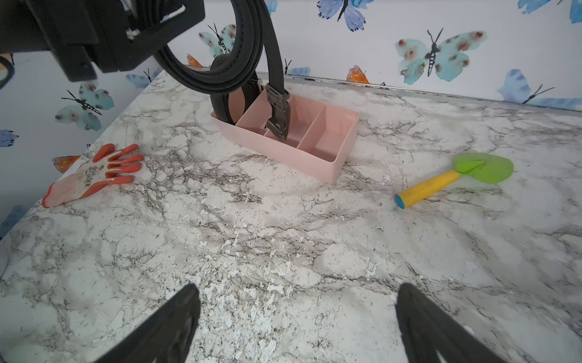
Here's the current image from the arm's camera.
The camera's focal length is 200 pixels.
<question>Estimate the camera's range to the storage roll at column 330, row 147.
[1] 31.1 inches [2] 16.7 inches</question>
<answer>2</answer>
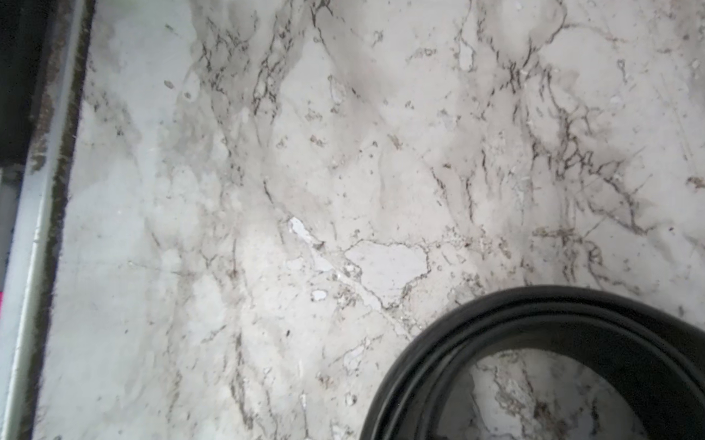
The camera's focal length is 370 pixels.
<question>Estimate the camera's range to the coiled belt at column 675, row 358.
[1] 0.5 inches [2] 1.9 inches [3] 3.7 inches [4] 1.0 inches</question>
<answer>3</answer>
